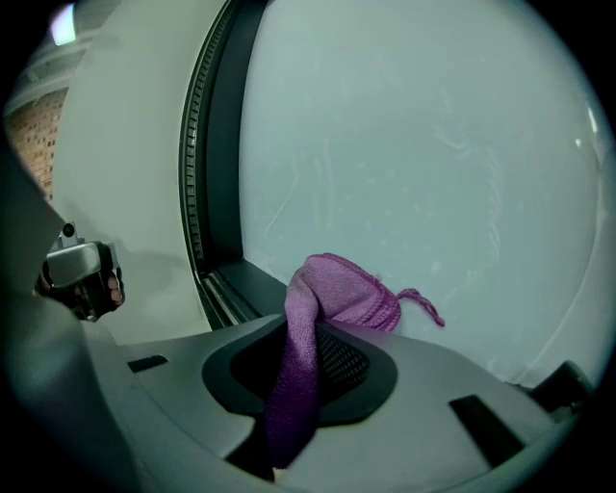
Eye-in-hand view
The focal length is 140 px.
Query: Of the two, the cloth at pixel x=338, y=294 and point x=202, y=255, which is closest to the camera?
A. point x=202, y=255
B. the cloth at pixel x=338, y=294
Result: B
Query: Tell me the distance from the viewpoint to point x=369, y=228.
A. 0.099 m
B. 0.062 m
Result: A
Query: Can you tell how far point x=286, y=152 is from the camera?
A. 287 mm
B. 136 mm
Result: B
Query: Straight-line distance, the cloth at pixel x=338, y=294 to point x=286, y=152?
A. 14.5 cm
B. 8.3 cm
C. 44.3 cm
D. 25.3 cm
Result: A
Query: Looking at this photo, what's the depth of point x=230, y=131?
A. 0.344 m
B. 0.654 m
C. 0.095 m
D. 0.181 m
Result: D
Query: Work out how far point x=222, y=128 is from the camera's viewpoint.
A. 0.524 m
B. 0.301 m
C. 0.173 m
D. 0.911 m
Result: C
